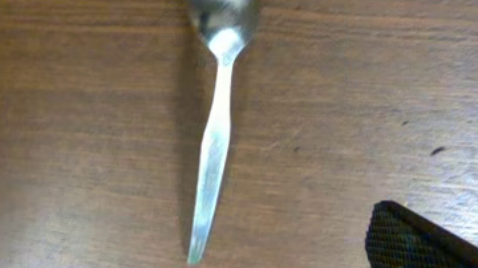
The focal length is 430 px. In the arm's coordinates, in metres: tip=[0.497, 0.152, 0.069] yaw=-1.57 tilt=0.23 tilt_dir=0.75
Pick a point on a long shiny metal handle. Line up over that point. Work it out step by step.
Long shiny metal handle: at (217, 133)
Where the gripper would land: (203, 108)
Error right in the image ≈ 0.006 m
Error up in the image ≈ -0.006 m
Image right, in the arm's axes = (cos(yaw), sin(yaw)) = (cos(-1.57), sin(-1.57)) = (0.001, -1.000)
Image up, in the arm's axes = (-sin(yaw), cos(yaw)) = (1.000, 0.001)
Move = error right * image right + error up * image up = 0.006 * (0.001, -1.000) + (-0.006) * (1.000, 0.001) = (-0.006, -0.006) m
New position = tip + move = (0.497, 0.152) + (-0.006, -0.006) = (0.491, 0.146) m
Distance to move = sqrt((-0.006)^2 + (-0.006)^2) = 0.008 m
Lined up already (within 0.02 m)? 0.008 < 0.02, so yes
